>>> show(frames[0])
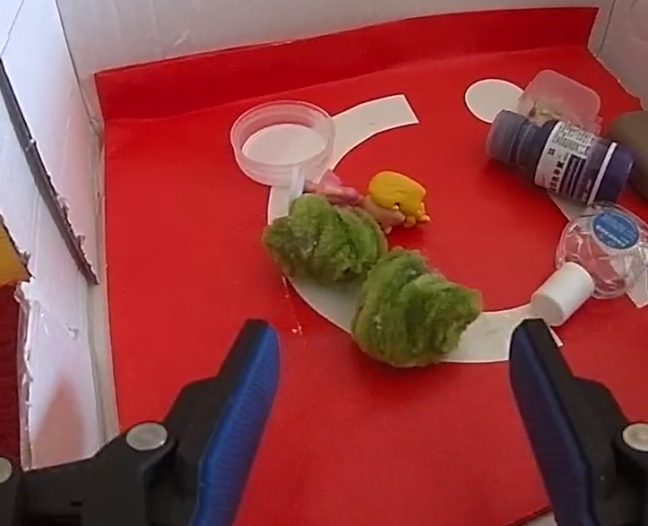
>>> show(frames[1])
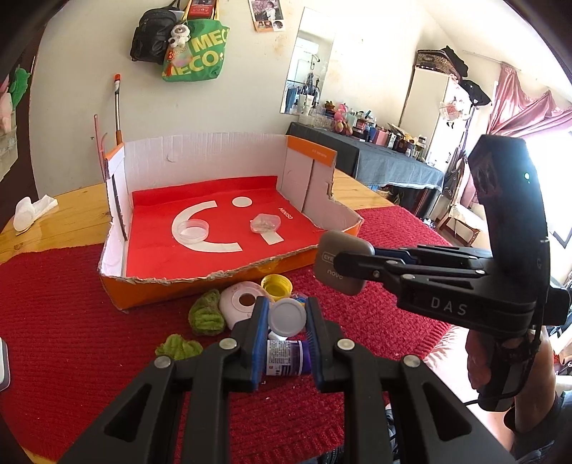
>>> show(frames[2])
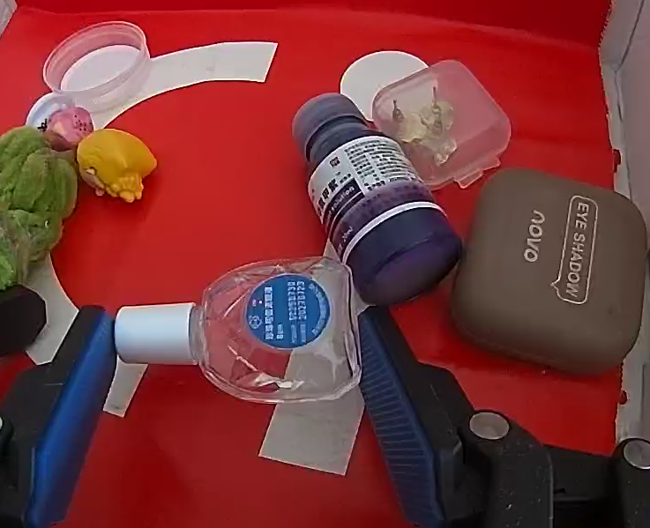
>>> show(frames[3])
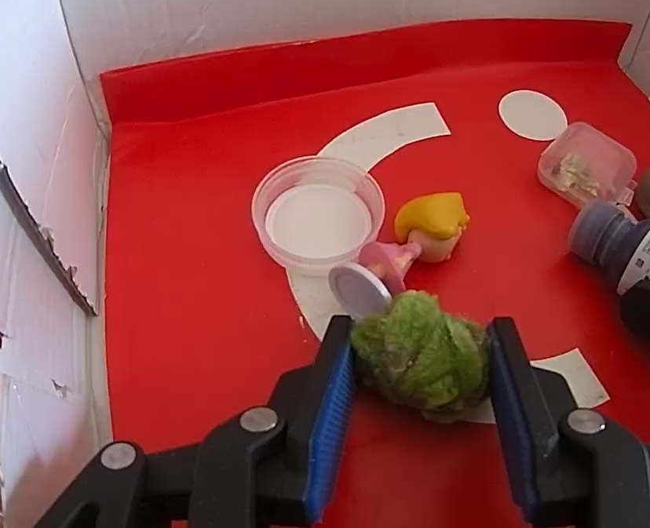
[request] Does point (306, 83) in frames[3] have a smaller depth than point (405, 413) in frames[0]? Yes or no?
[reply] No
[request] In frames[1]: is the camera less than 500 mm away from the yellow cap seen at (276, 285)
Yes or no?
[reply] Yes
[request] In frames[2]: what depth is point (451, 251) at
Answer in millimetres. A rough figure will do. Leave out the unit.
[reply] 123
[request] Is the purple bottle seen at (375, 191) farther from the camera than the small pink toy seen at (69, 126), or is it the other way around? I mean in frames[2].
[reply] small pink toy
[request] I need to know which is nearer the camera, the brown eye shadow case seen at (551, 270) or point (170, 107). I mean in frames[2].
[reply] brown eye shadow case seen at (551, 270)
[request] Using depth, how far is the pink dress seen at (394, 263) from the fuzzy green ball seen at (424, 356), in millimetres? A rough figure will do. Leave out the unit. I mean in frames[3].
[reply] 32
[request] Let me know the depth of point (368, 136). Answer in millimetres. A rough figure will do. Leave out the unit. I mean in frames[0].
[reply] 226
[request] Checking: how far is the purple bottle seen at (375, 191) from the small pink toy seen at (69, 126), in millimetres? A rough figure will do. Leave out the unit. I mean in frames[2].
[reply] 99
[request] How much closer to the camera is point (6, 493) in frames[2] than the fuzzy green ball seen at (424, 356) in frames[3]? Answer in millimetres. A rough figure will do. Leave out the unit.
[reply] 42
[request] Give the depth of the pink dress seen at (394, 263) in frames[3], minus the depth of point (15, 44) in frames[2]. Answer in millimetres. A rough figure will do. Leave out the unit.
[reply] -70
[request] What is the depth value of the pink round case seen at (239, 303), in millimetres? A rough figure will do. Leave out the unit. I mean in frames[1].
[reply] 169
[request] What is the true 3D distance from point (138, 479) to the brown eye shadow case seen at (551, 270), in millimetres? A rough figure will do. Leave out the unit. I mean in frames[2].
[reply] 106
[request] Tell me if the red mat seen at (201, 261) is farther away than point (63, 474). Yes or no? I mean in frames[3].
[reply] Yes
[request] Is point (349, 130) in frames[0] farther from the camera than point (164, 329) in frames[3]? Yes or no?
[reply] Yes
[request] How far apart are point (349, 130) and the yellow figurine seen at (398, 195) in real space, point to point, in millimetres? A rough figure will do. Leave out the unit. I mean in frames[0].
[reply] 60
